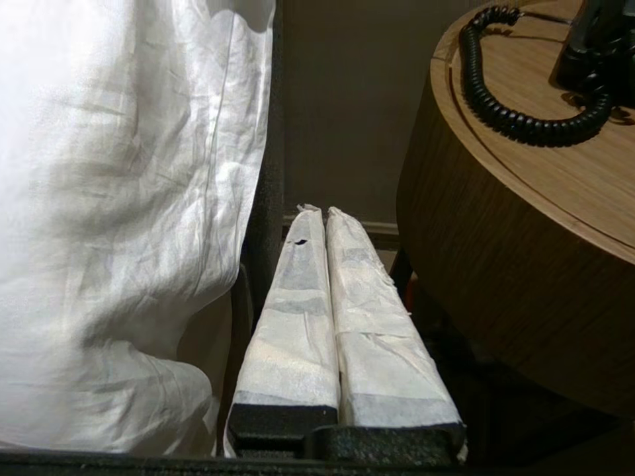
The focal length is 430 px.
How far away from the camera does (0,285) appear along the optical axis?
0.17m

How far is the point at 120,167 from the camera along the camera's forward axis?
224 mm

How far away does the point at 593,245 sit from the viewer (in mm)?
260

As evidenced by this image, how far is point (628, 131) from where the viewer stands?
0.34 metres

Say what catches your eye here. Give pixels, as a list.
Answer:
- cord (526, 118)

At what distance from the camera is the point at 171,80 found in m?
0.28

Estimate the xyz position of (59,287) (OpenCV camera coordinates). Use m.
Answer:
(-0.114, 0.022, 0.182)

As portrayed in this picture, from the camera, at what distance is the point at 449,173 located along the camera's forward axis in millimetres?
334

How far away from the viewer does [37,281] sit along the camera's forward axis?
177 mm

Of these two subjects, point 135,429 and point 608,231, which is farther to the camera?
point 608,231

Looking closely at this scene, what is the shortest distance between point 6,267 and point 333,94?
59.0cm

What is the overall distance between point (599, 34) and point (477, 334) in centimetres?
24.4

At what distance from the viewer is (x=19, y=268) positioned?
175 millimetres

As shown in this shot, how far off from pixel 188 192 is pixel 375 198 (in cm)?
65.7

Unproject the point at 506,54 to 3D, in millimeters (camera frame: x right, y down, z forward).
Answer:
(164, -160, 394)

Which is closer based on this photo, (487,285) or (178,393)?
(178,393)

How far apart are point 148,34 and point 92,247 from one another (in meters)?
0.14
